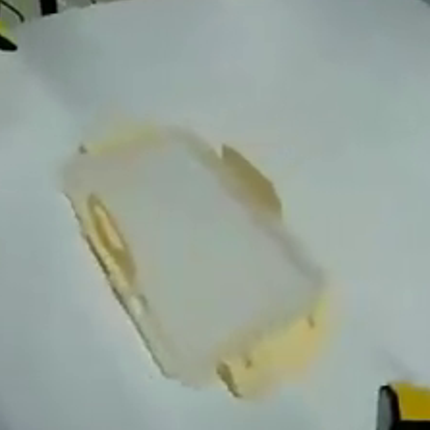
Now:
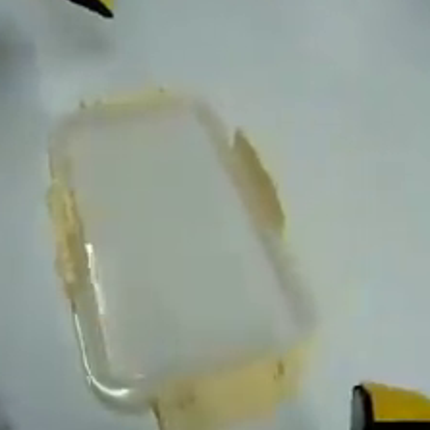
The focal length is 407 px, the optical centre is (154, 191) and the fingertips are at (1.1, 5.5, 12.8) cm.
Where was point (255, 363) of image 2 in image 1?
[288, 323]
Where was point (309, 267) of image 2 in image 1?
[309, 239]
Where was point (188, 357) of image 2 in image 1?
[232, 330]
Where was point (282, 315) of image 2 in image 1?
[297, 281]
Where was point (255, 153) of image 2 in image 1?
[246, 160]
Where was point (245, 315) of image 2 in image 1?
[267, 287]
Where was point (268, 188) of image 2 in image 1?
[264, 184]
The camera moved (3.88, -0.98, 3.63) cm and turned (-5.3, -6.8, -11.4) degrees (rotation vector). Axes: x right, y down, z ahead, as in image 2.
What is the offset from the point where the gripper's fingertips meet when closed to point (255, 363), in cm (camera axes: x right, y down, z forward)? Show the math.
In image 1: (288, 323)
Lens distortion: large, but it has little effect on this depth
With the camera's turn undone = (288, 323) rotated by (5.3, 6.8, 11.4) degrees = (313, 316)
Disparity in x = 313 - 255 = 58 px
Pixels from centre = 313 - 154 = 159 px
Depth = (focal length * move right - pixels from centre * move ahead) / disparity = (407 * 3.88 - 159 * 3.63) / 58 = (1579.16 - 577.17) / 58 = 1001.99 / 58 = 17.3 cm
Right of the camera: about 4.6 cm
Down from the camera: about 7.9 cm
From the fingertips = (right, down, depth) - fingertips = (4.6, 7.9, 17.3) - (1.1, 5.5, 12.8) = (3.5, 2.4, 4.5) cm
Would the fingertips close on that exact spot? no
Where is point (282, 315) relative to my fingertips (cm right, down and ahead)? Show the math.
In image 1: (297, 281)
Lens distortion: large, but it has little effect on this depth
With the camera's turn undone = (297, 281) rotated by (5.3, 6.8, 11.4) degrees = (332, 278)
Disparity in x = 332 - 282 = 50 px
Pixels from centre = 332 - 154 = 178 px
Depth = (focal length * move right - pixels from centre * move ahead) / disparity = (407 * 3.88 - 178 * 3.63) / 50 = (1579.16 - 646.14) / 50 = 933.02 / 50 = 18.7 cm
Right of the camera: about 6.3 cm
Down from the camera: about 6.1 cm
From the fingertips = (right, down, depth) - fingertips = (6.3, 6.1, 18.7) - (1.1, 5.5, 12.8) = (5.2, 0.6, 5.9) cm
Would the fingertips close on that exact spot? no
